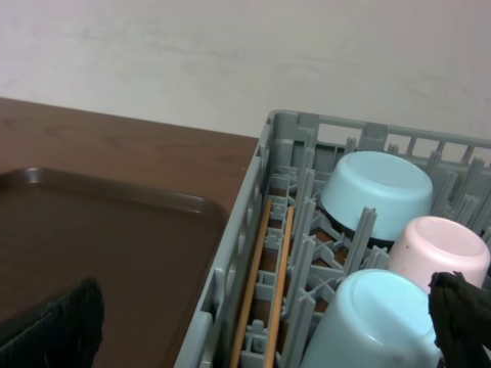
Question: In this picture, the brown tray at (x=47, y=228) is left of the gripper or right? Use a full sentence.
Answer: In the photo, the brown tray at (x=47, y=228) is found to the left of the gripper.

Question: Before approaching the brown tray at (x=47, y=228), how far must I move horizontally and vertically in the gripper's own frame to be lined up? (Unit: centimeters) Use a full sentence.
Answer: To line the gripper up with the brown tray at (x=47, y=228) in its own frame, it should move 22.7 centimeters left and 11.9 centimeters down.

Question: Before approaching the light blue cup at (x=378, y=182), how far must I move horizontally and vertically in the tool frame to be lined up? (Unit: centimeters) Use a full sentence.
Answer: To line the gripper up with the light blue cup at (x=378, y=182) in its own frame, it should move 11.5 centimeters right and 6.2 centimeters down.

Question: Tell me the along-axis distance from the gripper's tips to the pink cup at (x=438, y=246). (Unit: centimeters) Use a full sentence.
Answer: Only counting the approach direction, the pink cup at (x=438, y=246) is forward of the fingertip plane by 11.5 centimeters.

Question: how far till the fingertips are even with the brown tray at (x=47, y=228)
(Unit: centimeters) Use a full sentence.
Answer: The forward distance from the fingertips along the gripper's pointing direction to the brown tray at (x=47, y=228) is 22.6 centimeters.

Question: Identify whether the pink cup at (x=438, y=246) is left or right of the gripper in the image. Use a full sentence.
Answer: Compared with the jaws, the pink cup at (x=438, y=246) is off to the right.

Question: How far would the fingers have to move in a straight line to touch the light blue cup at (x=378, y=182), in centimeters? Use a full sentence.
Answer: Right now, the light blue cup at (x=378, y=182) is 25.7 centimeters from the gripper tips.

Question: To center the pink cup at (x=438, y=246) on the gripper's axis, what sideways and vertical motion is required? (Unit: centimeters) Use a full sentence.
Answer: Aligning the claw with the pink cup at (x=438, y=246) in the gripper frame takes 12.1 centimeters right and 6.2 centimeters down.

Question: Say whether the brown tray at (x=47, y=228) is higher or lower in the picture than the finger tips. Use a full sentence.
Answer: In the picture, the brown tray at (x=47, y=228) appears higher than the finger tips.

